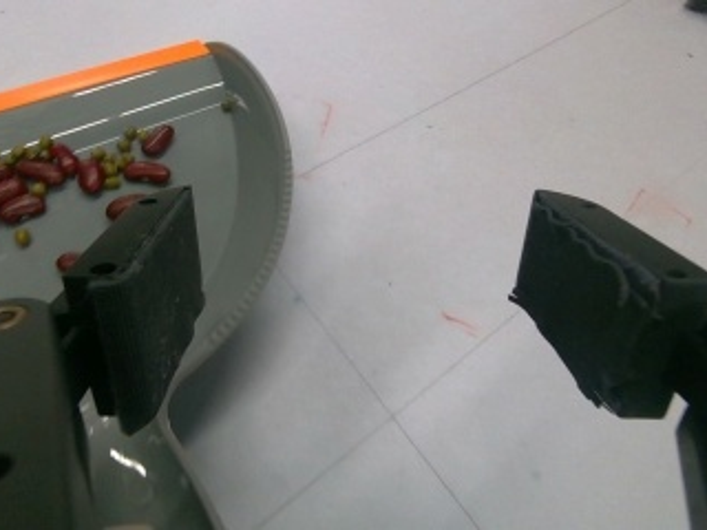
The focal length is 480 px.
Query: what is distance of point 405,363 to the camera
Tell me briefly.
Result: About 16 cm.
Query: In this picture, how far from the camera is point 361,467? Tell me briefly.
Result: That's 14 cm.
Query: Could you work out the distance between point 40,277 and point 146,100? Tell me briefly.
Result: Straight line: 8 cm.
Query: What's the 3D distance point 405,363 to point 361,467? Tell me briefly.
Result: About 4 cm apart.
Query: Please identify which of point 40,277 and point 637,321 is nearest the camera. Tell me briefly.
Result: Point 637,321 is the nearer one.
